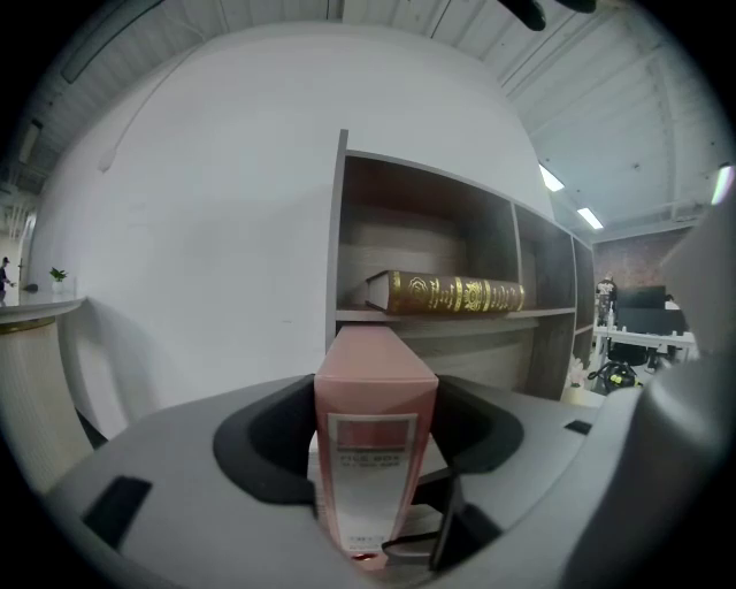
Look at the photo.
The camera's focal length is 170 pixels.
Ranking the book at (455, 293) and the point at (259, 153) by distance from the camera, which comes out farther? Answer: The point at (259, 153)
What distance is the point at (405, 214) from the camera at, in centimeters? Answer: 34.5 cm
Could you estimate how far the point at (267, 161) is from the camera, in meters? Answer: 0.302 m
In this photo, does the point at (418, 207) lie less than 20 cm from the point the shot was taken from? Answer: No
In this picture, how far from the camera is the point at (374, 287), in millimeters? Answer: 254 mm
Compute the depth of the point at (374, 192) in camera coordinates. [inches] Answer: 11.1 in
